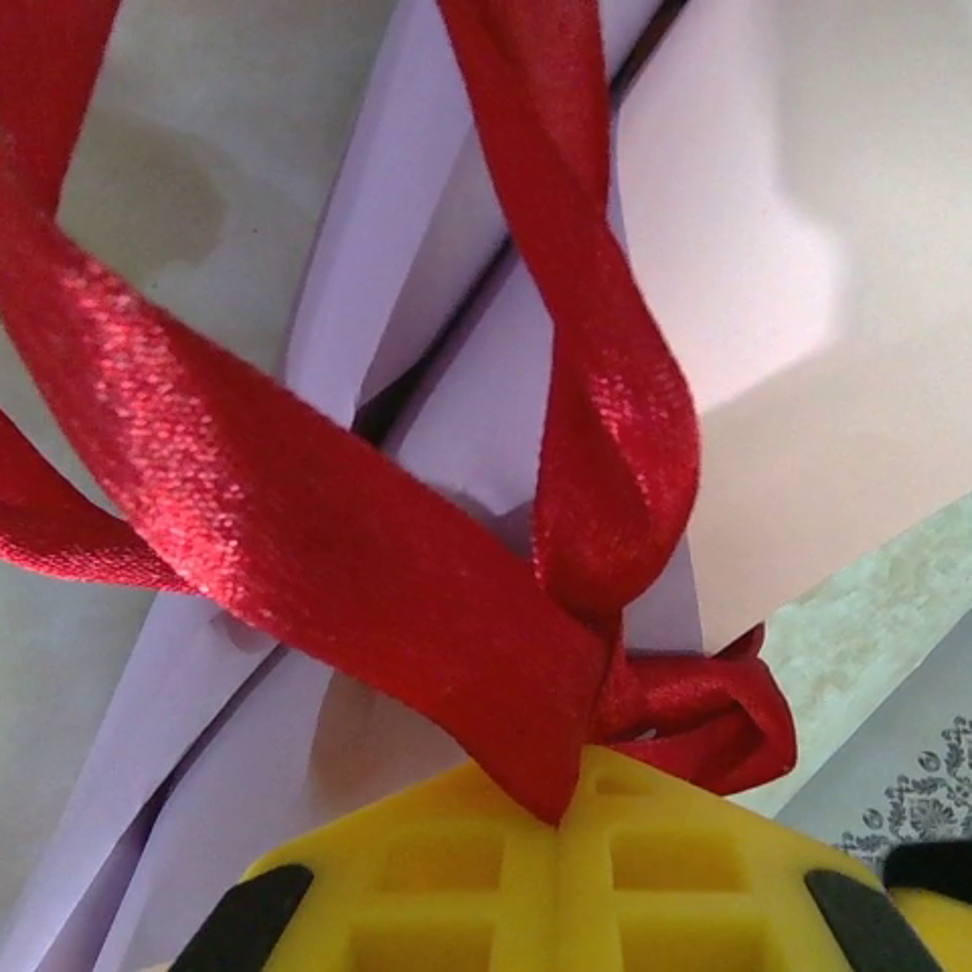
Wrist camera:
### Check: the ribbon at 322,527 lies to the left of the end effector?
Yes.

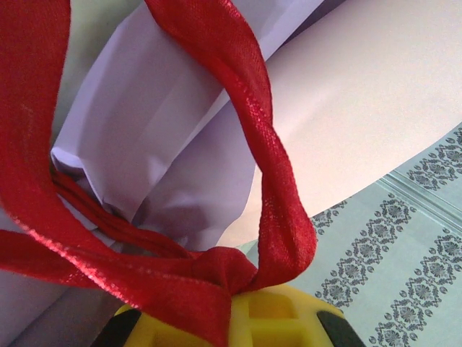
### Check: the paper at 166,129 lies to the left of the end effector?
Yes.

